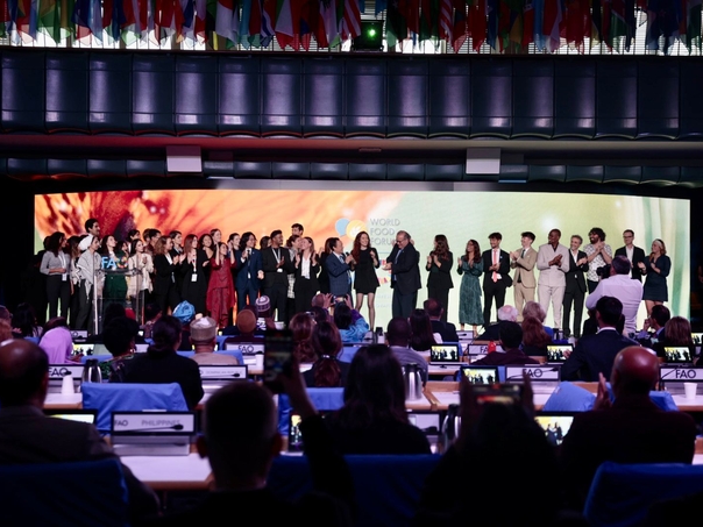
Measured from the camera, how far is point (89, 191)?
19647 millimetres

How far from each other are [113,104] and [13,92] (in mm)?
1761

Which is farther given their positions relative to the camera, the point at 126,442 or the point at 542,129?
the point at 542,129

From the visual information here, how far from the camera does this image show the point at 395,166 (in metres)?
19.3

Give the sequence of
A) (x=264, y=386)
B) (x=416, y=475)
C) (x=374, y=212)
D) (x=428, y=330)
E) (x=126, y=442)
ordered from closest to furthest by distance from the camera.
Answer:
(x=264, y=386) < (x=416, y=475) < (x=126, y=442) < (x=428, y=330) < (x=374, y=212)

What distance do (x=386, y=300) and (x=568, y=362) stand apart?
12.7m

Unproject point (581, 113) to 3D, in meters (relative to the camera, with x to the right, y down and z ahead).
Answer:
(4.23, -2.77, 17.58)

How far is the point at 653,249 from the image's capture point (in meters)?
17.4

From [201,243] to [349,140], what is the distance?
137 inches

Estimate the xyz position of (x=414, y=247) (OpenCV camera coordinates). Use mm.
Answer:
(1246, -320, 18786)

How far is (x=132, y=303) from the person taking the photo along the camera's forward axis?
1607cm

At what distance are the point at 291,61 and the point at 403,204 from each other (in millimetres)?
3709

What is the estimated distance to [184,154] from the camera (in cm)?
1874

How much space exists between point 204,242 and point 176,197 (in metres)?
2.65

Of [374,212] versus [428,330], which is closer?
[428,330]

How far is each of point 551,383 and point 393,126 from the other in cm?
1192

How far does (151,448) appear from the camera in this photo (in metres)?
4.24

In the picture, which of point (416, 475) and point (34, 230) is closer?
point (416, 475)

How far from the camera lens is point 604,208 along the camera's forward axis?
19653mm

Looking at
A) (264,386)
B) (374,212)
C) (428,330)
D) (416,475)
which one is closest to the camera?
(264,386)

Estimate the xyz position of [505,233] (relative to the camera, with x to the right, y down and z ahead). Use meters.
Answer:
(3.15, -0.62, 19.53)

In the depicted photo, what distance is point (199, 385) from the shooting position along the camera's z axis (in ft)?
19.3

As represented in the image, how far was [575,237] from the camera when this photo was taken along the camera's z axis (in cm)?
1715
